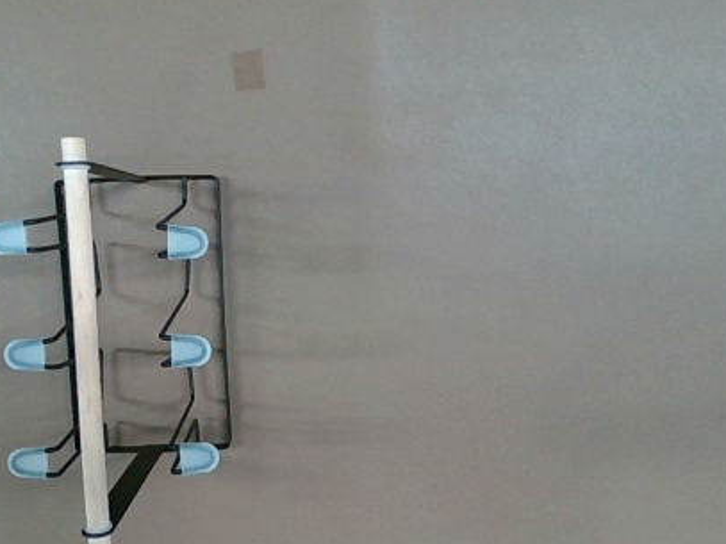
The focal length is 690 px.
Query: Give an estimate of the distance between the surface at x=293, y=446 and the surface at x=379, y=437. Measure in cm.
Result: 7.4 cm
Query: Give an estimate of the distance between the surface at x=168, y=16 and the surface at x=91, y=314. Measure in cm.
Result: 27.2 cm
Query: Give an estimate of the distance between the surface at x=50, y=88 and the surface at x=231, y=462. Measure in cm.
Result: 33.9 cm
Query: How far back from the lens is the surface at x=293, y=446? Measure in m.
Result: 0.581 m
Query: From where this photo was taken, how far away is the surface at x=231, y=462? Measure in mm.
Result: 577 mm
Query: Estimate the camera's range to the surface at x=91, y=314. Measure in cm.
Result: 38.5 cm
